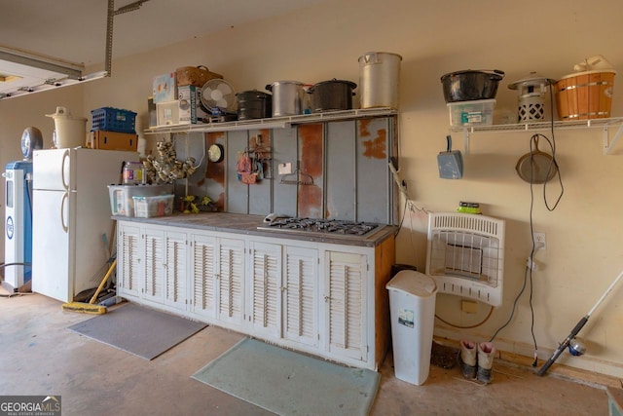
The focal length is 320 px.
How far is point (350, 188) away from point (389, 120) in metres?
0.66

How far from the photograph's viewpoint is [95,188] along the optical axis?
347 centimetres

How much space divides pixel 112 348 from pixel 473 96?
322 cm

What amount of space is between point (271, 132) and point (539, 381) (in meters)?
2.91

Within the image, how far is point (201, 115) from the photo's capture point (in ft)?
10.6

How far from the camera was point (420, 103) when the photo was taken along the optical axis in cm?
260

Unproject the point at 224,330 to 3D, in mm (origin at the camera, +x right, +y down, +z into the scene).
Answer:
(-768, 1082, 2846)

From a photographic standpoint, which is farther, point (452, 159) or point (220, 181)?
point (220, 181)

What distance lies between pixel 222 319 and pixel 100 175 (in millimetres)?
2138

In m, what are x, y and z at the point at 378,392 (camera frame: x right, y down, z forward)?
(0.42, 1.17, 2.05)

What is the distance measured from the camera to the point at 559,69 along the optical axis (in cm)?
221

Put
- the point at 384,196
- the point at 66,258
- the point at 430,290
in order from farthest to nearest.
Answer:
the point at 66,258 > the point at 384,196 > the point at 430,290

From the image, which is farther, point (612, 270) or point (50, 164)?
point (50, 164)

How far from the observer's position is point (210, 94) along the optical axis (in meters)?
3.21

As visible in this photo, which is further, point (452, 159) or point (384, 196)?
point (384, 196)

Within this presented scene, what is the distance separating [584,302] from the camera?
2.22m

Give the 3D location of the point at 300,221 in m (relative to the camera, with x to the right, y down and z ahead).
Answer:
(-0.10, 0.12, 2.83)

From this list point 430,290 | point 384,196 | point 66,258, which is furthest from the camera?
point 66,258

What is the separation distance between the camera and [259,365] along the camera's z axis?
7.62ft

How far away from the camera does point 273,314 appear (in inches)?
100

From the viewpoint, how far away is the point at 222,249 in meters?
2.73

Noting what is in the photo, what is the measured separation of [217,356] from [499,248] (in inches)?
87.7

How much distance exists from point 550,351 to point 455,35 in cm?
243
